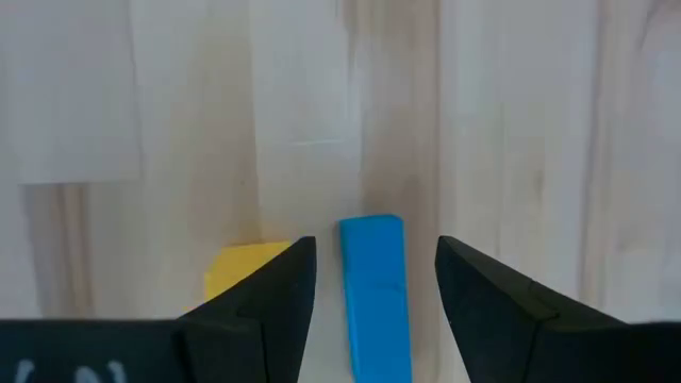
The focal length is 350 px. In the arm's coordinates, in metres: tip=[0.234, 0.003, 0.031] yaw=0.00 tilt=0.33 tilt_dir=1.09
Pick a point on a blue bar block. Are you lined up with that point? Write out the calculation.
Blue bar block: pixel (375, 293)
Going straight down, the gripper lands at: (361, 236)
Gap right in the image ≈ 0.006 m
Gap up in the image ≈ -0.024 m
Image right, in the arm's axes = (cos(yaw), sin(yaw)) = (cos(0.00), sin(0.00)) = (1.000, 0.000)
Image up, in the arm's axes = (-sin(yaw), cos(yaw)) = (0.000, 1.000)
Move = gap right × image right + gap up × image up = 0.006 × (1.000, 0.000) + (-0.024) × (0.000, 1.000) = (0.006, -0.024) m
New position = tip + move = (0.234, 0.003) + (0.006, -0.024) = (0.240, -0.021) m
Length of the move = √(0.006² + (-0.024)²) = 0.025 m
Lined up (within 0.02 m)? 0.025 ≥ 0.02, so no
